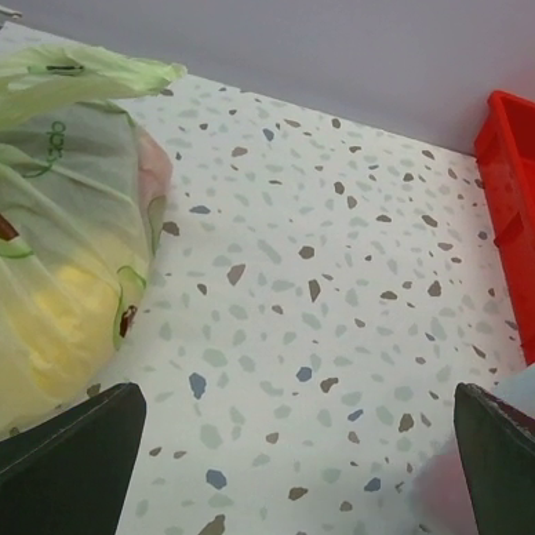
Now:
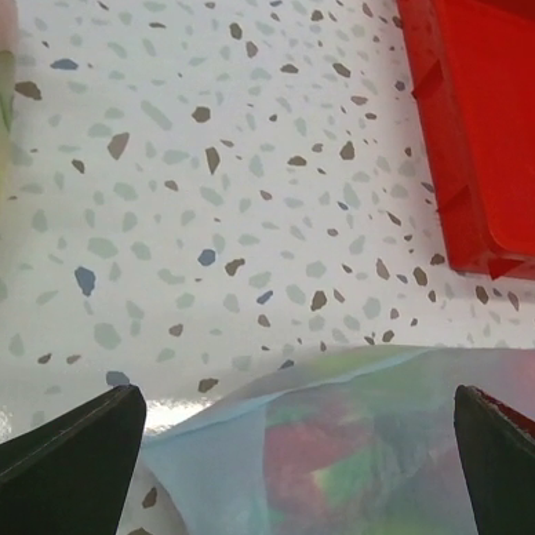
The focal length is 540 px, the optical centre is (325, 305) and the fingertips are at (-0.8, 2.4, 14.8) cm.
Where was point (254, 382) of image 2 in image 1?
[341, 496]
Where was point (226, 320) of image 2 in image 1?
[319, 433]
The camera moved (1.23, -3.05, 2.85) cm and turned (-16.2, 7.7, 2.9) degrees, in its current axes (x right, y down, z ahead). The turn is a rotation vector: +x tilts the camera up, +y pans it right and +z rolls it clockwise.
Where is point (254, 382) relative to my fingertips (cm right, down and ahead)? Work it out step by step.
Match in image 1: (341, 496)
Lens distortion: small
Without the rotation = (341, 496) rotated by (16.2, -7.7, -2.9) degrees = (274, 337)
Parallax in y = 337 − 382 = -45 px
Pixels from centre = 337 − 305 = 32 px
Depth = (focal length × move down − pixels from centre × move ahead) / parallax = (540 × (-3.05) − 32 × 2.85) / (-45) = (-1647 − 91.2) / (-45) = -1738.2 / (-45) = 38.6 cm
Right of the camera = (x − centre x) × depth / focal length = (254 − 325) × 38.6 / 540 = -5.1 cm
Down from the camera = (y − centre y) × depth / focal length = (382 − 305) × 38.6 / 540 = 5.5 cm
From the fingertips = (right, down, depth) − fingertips = (-5.1, 5.5, 38.6) − (-0.8, 2.4, 14.8) = (-4.3, 3.1, 23.8) cm
Would closing now pinch that exact spot? no
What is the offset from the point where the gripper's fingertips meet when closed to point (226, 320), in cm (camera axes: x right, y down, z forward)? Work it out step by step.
Match in image 1: (319, 433)
Lens distortion: small
Without the rotation = (319, 433) rotated by (16.2, -7.7, -2.9) degrees = (249, 280)
Parallax in y = 280 − 320 = -40 px
Pixels from centre = 280 − 305 = -25 px
Depth = (focal length × move down − pixels from centre × move ahead) / parallax = (540 × (-3.05) − (-25) × 2.85) / (-40) = (-1647 − (-71.25)) / (-40) = -1575.75 / (-40) = 39.4 cm
Right of the camera = (x − centre x) × depth / focal length = (226 − 325) × 39.4 / 540 = -7.2 cm
Down from the camera = (y − centre y) × depth / focal length = (320 − 305) × 39.4 / 540 = 1.1 cm
From the fingertips = (right, down, depth) − fingertips = (-7.2, 1.1, 39.4) − (-0.8, 2.4, 14.8) = (-6.4, -1.3, 24.6) cm
Would closing now pinch that exact spot? no
